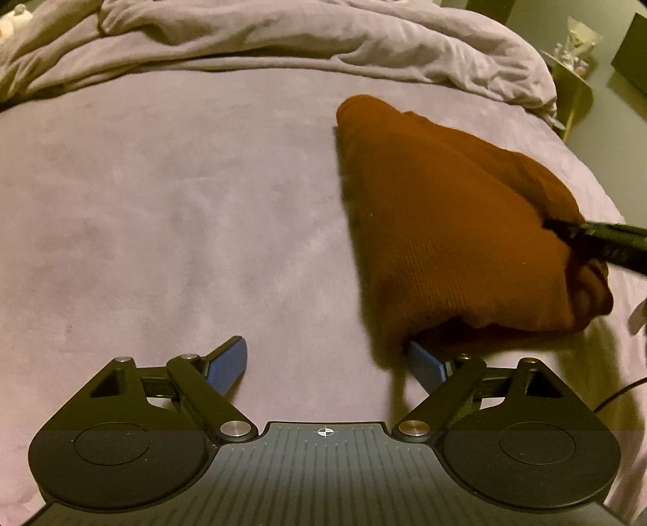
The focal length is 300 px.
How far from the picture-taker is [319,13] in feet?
1.207

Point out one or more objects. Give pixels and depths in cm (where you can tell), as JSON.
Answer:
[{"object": "bed", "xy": [161, 202], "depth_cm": 20.8}, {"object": "small yellow side table", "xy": [574, 84]}, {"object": "crumpled lilac duvet", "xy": [323, 44], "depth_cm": 39.1}, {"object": "rust-brown knitted garment", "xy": [452, 226], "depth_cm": 15.3}]

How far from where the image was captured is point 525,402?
0.201ft

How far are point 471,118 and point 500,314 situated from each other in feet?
1.326

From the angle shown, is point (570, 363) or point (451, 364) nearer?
point (451, 364)

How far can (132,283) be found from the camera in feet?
0.546

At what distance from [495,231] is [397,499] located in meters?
0.152

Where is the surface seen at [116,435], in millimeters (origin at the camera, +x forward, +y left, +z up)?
(49, 47, -38)

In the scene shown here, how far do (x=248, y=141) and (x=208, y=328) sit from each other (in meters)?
0.189

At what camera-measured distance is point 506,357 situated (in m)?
0.163

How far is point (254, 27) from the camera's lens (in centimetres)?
35.3

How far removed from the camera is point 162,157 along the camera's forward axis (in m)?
0.239

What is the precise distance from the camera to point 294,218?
0.212 metres

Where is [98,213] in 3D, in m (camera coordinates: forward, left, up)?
(0.192, 0.181, 0.045)

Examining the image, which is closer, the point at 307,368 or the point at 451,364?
the point at 451,364

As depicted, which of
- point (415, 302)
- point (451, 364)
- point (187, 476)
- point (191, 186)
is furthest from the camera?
point (191, 186)

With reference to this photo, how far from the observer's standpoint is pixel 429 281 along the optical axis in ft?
0.456

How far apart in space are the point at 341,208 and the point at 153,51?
0.436 m
